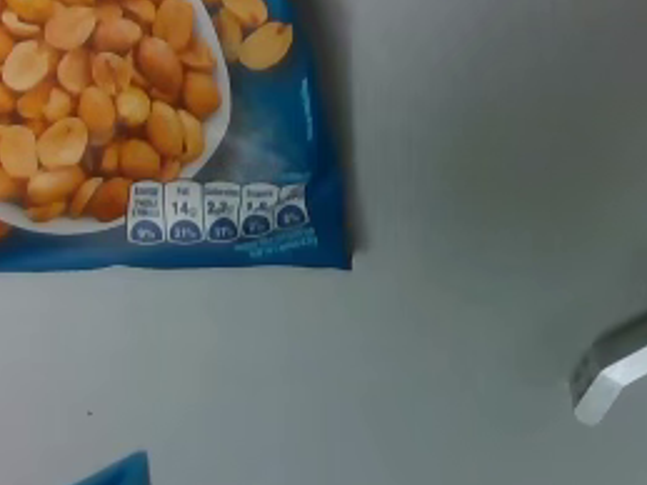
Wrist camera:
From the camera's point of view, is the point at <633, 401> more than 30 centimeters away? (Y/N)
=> Y
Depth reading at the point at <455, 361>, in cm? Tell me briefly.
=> The distance between the lens and the point at <455, 361> is 42.7 centimeters.
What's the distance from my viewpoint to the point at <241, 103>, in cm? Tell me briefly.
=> The point at <241, 103> is at a depth of 38.0 centimeters.
